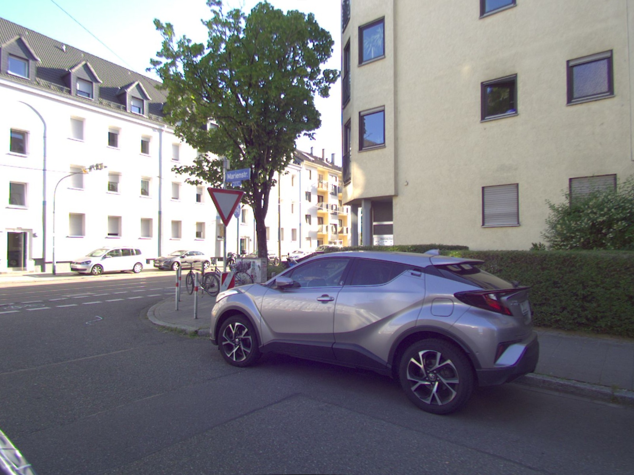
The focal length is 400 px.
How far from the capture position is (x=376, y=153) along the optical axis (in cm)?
1229

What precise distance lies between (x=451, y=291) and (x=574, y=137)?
25.3 feet

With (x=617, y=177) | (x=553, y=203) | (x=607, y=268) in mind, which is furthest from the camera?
(x=553, y=203)

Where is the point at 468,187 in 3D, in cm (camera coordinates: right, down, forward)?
(404, -132, 1073)

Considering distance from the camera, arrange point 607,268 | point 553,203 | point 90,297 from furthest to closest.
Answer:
point 90,297, point 553,203, point 607,268

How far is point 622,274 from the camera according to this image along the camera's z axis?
617 centimetres

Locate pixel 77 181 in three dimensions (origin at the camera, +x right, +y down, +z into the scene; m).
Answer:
(-15.73, -3.56, 25.50)

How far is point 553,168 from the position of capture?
31.3ft

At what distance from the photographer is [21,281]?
19.5 metres

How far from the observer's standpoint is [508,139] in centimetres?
1016

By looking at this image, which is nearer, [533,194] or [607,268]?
[607,268]

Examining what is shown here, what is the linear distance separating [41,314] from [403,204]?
392 inches

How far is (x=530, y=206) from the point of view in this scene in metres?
9.81

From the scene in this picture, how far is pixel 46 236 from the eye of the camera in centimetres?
2353

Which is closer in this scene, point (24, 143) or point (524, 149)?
point (524, 149)

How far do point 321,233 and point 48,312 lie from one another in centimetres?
4121

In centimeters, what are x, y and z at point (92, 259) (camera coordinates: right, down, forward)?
(-1297, 124, 2242)

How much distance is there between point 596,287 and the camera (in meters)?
6.53

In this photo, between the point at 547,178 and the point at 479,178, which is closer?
the point at 547,178

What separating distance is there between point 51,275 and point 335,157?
46756 millimetres

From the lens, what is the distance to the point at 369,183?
12.4 m

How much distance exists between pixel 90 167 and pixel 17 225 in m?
5.67

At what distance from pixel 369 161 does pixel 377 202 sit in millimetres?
3024
